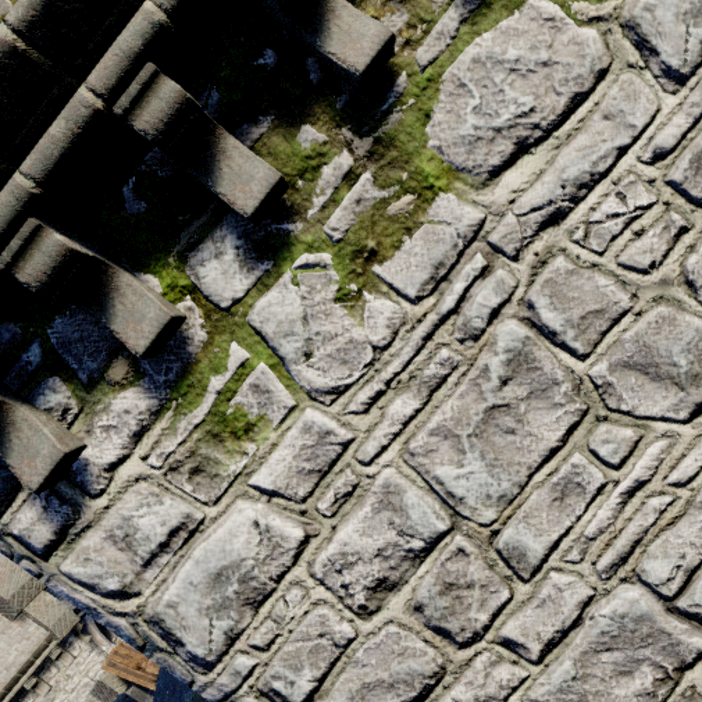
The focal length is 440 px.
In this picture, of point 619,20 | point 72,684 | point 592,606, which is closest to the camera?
point 619,20

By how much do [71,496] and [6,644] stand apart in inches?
769

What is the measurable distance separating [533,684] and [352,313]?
8.81 feet

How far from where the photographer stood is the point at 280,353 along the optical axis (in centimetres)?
275

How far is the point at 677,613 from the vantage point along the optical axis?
2.84 meters

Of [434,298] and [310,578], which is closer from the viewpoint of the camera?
[434,298]

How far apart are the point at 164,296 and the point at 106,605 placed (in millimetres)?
1998

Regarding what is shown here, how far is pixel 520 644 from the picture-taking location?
2887mm

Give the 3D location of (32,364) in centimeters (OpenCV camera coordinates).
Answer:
(-191, 8, 279)

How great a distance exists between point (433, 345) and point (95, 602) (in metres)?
2.70

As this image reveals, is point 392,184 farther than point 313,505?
No

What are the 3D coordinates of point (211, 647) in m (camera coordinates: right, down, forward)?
(-0.87, 1.87, 2.93)

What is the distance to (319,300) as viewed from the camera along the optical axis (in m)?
2.71

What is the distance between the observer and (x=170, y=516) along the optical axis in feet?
9.39

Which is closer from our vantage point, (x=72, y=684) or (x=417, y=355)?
(x=417, y=355)

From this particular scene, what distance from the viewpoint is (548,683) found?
291cm

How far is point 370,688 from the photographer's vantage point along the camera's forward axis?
9.64 ft

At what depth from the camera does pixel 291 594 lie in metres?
2.89

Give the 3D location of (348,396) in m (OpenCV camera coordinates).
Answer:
(-0.01, 0.28, 2.76)

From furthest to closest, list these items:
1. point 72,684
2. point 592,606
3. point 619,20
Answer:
point 72,684 → point 592,606 → point 619,20

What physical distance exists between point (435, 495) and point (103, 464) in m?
2.06

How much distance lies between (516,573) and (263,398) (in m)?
1.96

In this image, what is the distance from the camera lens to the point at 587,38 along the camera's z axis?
253 centimetres
